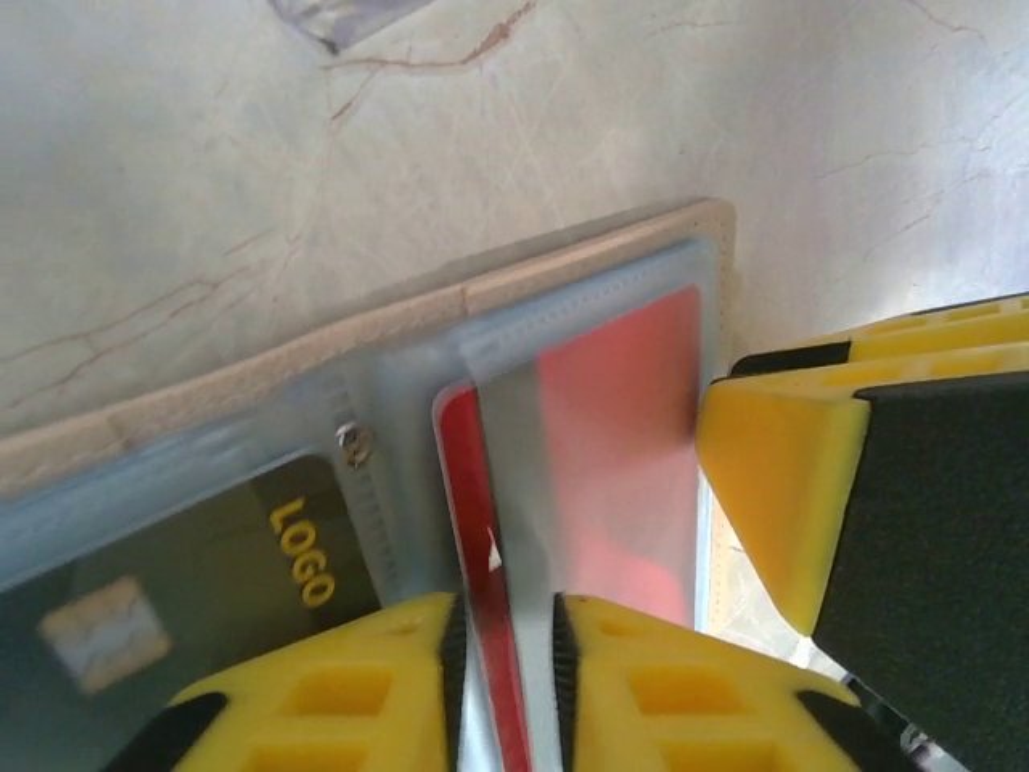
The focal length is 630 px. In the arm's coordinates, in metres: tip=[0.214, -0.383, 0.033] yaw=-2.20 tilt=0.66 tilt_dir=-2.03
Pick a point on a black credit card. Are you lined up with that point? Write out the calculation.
Black credit card: pixel (254, 570)
Where the gripper would land if lowered vertically: (481, 600)
Offset right in the image ≈ -0.033 m
Offset up in the image ≈ 0.021 m
Image right, in the arm's axes = (cos(yaw), sin(yaw)) = (cos(-2.20), sin(-2.20)) = (-0.589, -0.808)
Image up, in the arm's axes = (-sin(yaw), cos(yaw)) = (0.808, -0.589)
Move = offset right * image right + offset up * image up = -0.033 * (-0.589, -0.808) + 0.021 * (0.808, -0.589) = (0.036, 0.014) m
Target = tip + move = (0.214, -0.383) + (0.036, 0.014) = (0.250, -0.369) m
Distance to move = sqrt(0.036^2 + 0.014^2) = 0.039 m
Lined up (within 0.02 m)? 0.039 >= 0.02, so no
